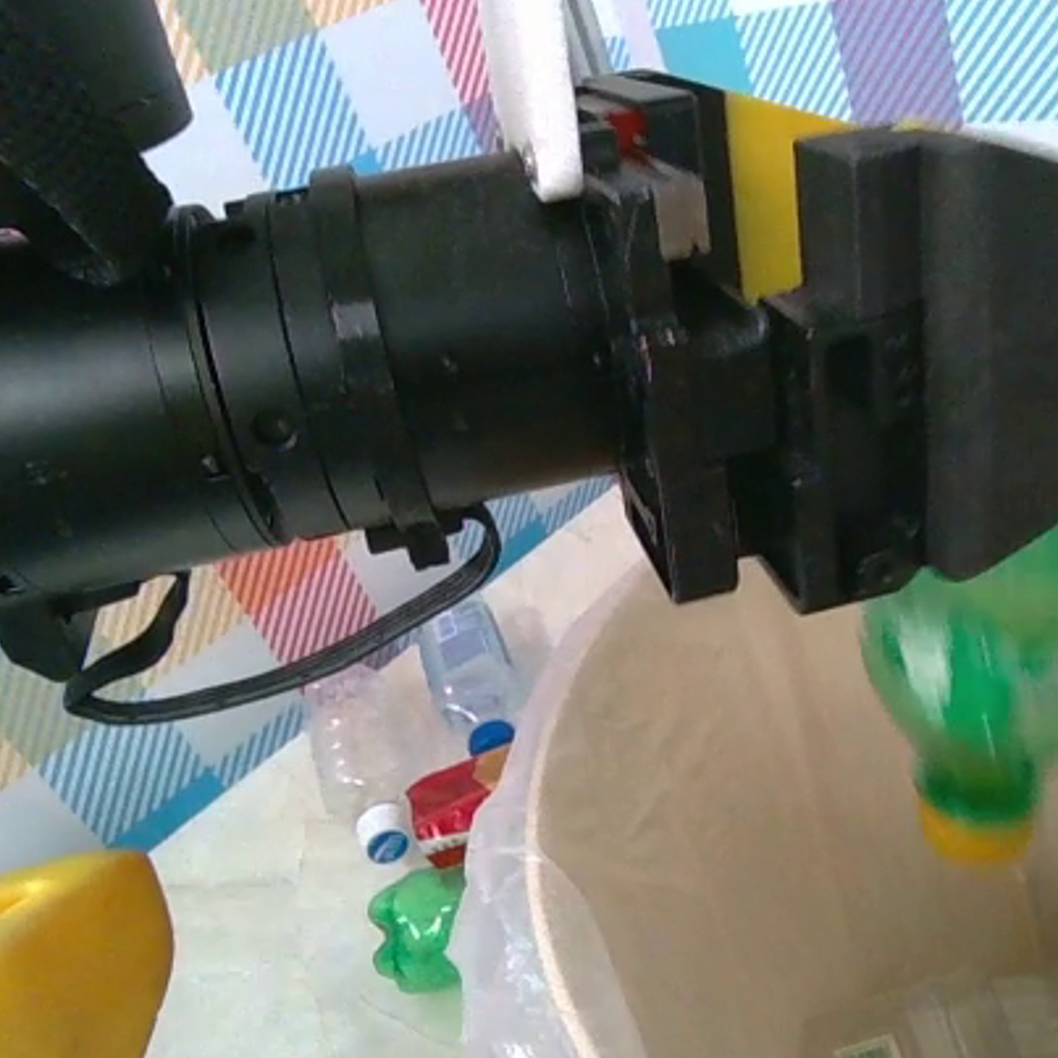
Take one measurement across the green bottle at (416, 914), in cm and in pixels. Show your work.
Real size: about 6.3 cm
Opposite edges: (416, 870), (416, 993)
Apparent size = 993 - 870 = 123 px
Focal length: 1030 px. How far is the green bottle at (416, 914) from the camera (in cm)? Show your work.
Depth = focal length * real size / apparent size = 1030 * 6.3 / 123 = 52.8 cm
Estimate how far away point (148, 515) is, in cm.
14.9
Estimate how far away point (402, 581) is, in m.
0.88
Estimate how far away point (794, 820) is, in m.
0.35
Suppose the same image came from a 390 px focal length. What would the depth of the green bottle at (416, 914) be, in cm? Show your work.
Depth = focal length * real size / apparent size = 390 * 6.3 / 123 = 20.0 cm
